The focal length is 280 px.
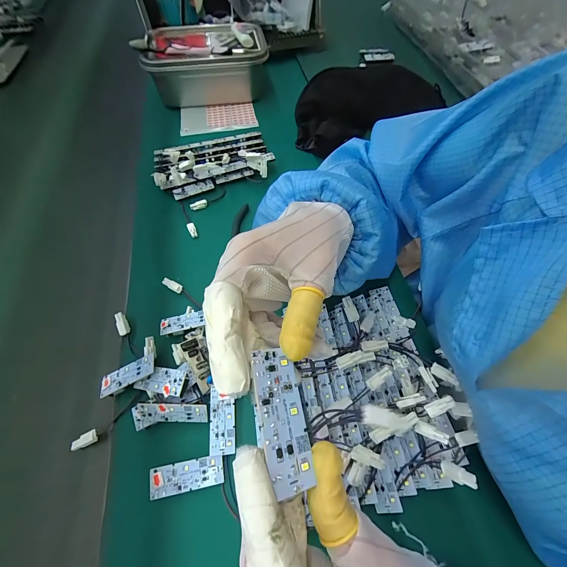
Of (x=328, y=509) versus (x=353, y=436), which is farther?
(x=353, y=436)

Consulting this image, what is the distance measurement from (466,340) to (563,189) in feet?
0.35

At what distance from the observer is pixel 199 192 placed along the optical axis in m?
0.46

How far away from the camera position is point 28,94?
0.62 m

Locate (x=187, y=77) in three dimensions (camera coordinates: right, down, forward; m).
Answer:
(-0.183, -0.393, 0.538)

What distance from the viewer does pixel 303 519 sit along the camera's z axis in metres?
0.13

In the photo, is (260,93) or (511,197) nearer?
(511,197)

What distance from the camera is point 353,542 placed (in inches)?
4.72

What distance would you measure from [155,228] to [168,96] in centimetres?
31.6

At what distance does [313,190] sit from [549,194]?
0.15 metres

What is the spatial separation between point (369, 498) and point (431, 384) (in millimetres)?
115

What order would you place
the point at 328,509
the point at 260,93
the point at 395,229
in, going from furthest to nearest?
the point at 260,93 > the point at 395,229 > the point at 328,509

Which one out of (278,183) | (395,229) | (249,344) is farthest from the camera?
(395,229)

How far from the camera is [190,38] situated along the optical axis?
587mm

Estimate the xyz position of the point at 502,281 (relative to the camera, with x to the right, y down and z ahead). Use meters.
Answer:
(0.148, -0.001, 0.191)

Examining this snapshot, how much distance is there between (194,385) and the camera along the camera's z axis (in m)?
0.30

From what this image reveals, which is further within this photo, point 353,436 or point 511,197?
point 353,436

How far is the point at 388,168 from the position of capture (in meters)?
0.30

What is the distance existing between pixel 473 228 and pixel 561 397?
0.18 meters

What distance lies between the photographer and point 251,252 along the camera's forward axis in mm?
161

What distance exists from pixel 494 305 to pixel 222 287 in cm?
18.0

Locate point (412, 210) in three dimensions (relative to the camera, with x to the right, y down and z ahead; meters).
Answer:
(0.147, -0.083, 0.322)

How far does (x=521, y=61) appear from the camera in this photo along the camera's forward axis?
0.56 m
